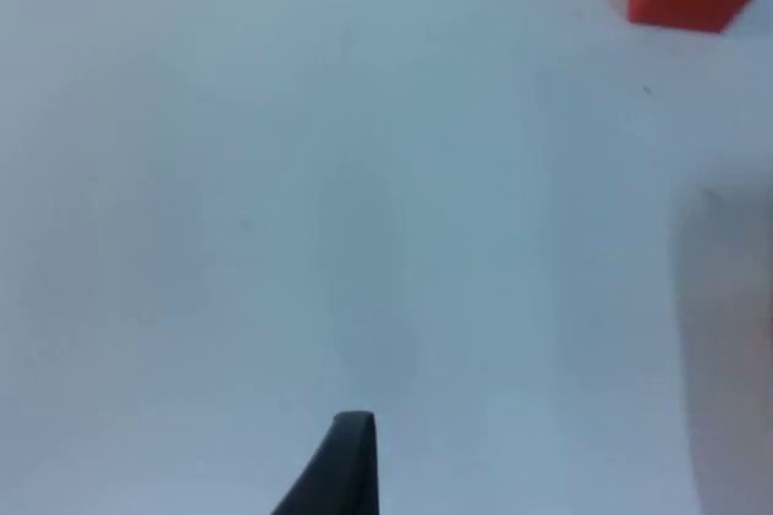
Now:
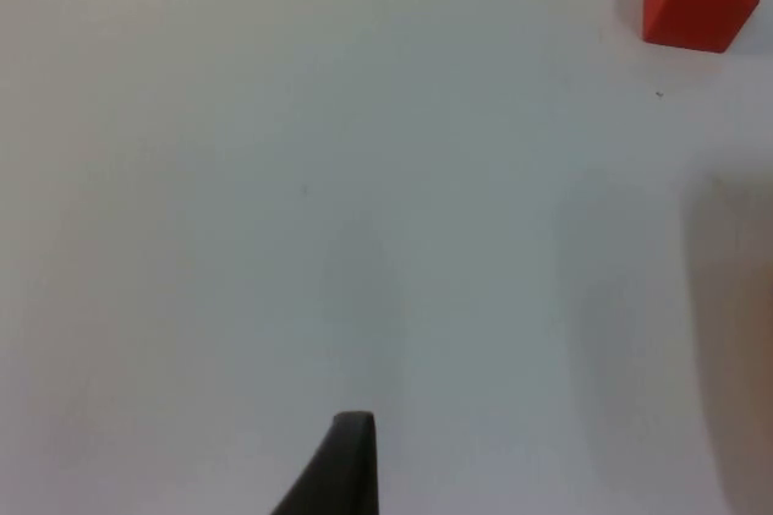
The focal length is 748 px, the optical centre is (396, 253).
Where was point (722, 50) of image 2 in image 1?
[719, 31]
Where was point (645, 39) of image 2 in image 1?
[631, 20]
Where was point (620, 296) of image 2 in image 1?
[601, 335]
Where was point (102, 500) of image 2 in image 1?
out of view
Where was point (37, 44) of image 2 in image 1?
out of view
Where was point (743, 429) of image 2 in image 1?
[732, 481]
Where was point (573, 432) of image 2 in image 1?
[550, 494]
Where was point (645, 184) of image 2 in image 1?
[629, 199]
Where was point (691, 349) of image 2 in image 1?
[678, 393]
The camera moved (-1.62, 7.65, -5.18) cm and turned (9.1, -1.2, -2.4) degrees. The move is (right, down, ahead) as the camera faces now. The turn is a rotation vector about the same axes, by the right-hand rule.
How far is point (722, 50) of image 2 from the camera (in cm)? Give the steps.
Match in image 1: (719, 31)
Lens distortion: small
Corrected for the turn = (719, 31) rotated by (-9.1, 1.2, 2.4) degrees = (733, 168)
Parallax in y = 168 - 50 = 118 px
Pixels from centre = 168 - 253 = -85 px
Depth = (focal length * move down - pixels from centre * move ahead) / parallax = (748 * 7.65 - (-85) * (-5.18)) / 118 = (5722.2 - 440.3) / 118 = 5281.9 / 118 = 44.8 cm
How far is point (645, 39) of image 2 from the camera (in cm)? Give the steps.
Match in image 1: (631, 20)
Lens distortion: small
Corrected for the turn = (631, 20) rotated by (-9.1, 1.2, 2.4) degrees = (647, 154)
Parallax in y = 154 - 39 = 115 px
Pixels from centre = 154 - 253 = -99 px
Depth = (focal length * move down - pixels from centre * move ahead) / parallax = (748 * 7.65 - (-99) * (-5.18)) / 115 = (5722.2 - 512.82) / 115 = 5209.38 / 115 = 45.3 cm
